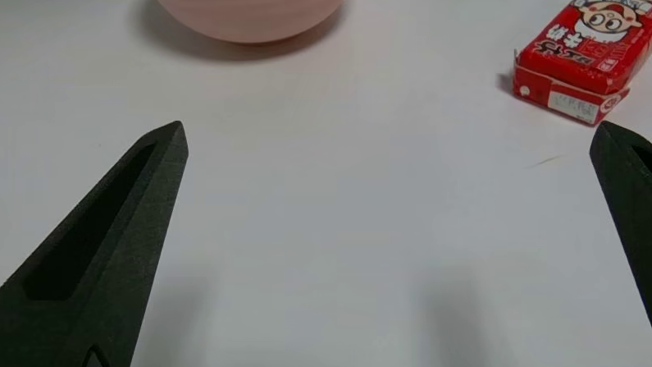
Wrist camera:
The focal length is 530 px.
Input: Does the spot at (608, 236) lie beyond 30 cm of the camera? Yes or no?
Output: no
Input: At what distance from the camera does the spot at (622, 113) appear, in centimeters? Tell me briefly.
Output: Estimated at 28.5 cm.
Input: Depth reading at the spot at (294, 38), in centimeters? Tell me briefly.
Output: Depth: 35.2 cm.
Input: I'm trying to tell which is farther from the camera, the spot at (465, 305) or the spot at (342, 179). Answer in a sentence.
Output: The spot at (342, 179) is the farther one.
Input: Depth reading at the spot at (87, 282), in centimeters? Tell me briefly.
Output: Around 7.7 cm.
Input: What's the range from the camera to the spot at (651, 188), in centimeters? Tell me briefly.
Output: Approximately 9.2 cm.
